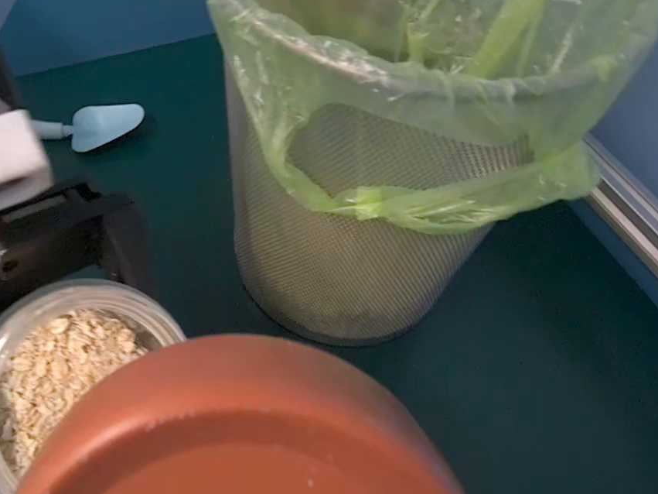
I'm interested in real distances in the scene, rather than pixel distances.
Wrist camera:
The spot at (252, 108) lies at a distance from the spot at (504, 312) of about 357 mm.
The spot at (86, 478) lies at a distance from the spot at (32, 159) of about 125 mm.
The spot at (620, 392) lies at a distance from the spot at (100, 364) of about 490 mm.
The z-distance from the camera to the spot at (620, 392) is 524 mm.
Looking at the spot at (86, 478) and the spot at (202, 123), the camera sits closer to the spot at (86, 478).
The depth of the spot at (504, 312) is 556 mm.
